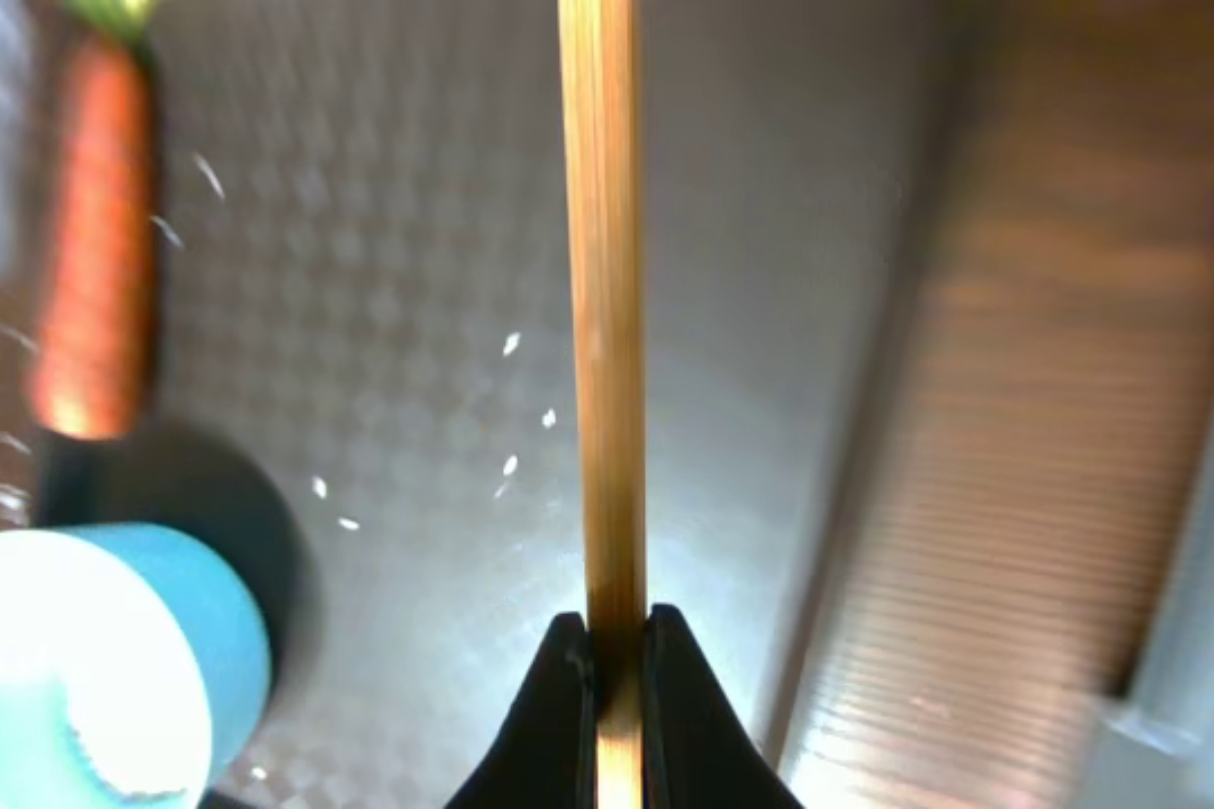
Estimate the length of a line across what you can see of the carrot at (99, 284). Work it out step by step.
Physical span ~ 13.5 cm
Endpoints: (81, 436), (129, 53)
Apparent span = sqrt((129 - 81)**2 + (436 - 53)**2) = 386 px
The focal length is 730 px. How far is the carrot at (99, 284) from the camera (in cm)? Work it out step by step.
Depth = focal length * physical span / apparent span = 730 * 13.5 / 386 = 25.5 cm
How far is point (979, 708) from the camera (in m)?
0.221
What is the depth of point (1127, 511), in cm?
20.5
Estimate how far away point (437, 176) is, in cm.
23.9
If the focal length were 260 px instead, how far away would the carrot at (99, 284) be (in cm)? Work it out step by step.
Depth = focal length * physical span / apparent span = 260 * 13.5 / 386 = 9.1 cm
